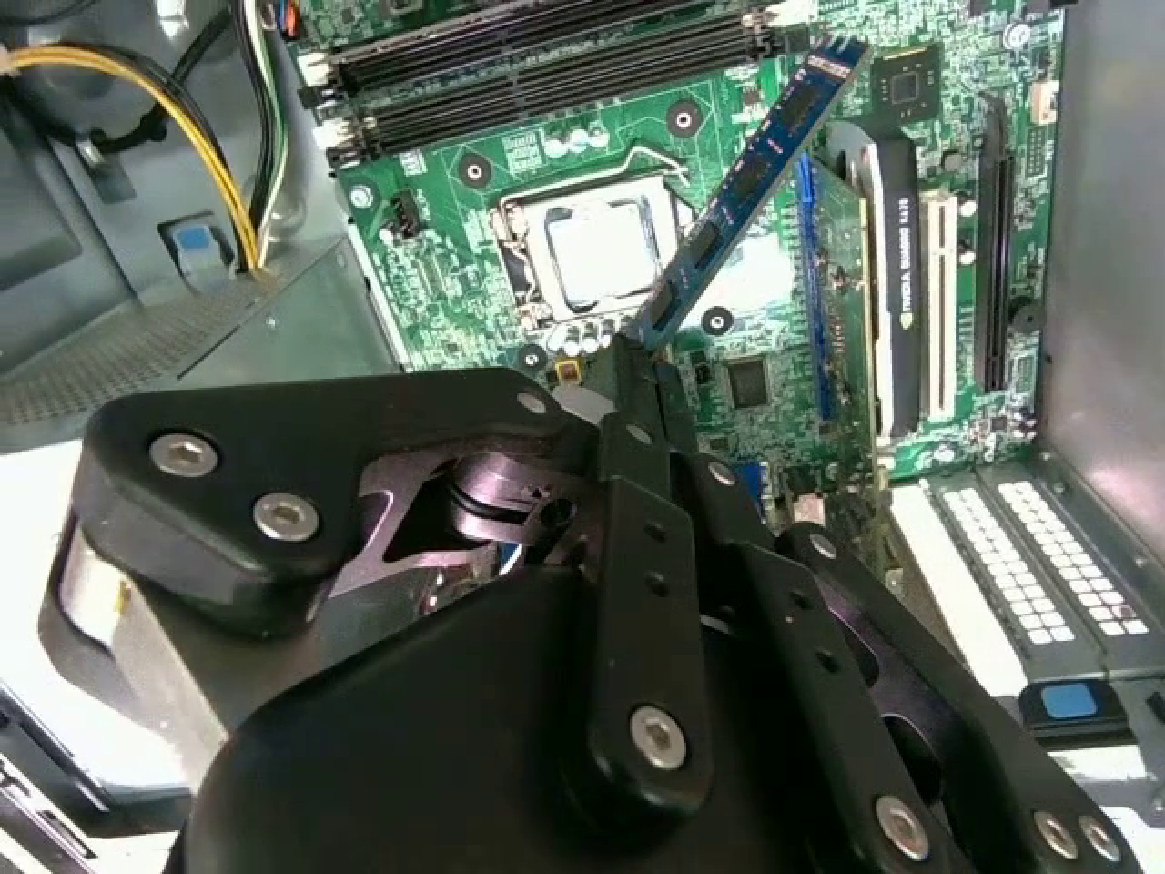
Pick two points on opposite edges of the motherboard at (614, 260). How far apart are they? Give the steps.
Real size: about 25.1 cm
Opposite edges: (366, 260), (1045, 260)
Apparent size = 1045 - 366 = 679 px
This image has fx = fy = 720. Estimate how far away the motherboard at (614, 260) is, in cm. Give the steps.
Distance from the camera = focal length * real size / apparent size = 720 * 25.1 / 679 = 26.6 cm
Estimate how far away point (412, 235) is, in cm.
26.5
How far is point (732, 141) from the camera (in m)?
0.245
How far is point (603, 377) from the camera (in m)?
0.152
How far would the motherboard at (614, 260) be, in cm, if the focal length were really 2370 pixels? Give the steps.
Distance from the camera = focal length * real size / apparent size = 2370 * 25.1 / 679 = 87.6 cm
